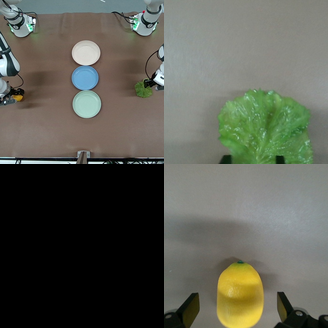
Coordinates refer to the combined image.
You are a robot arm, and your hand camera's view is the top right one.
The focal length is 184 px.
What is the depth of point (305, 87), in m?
0.22
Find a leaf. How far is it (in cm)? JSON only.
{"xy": [267, 125], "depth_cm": 19.3}
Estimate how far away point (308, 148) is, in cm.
20.3
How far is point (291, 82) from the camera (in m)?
0.22
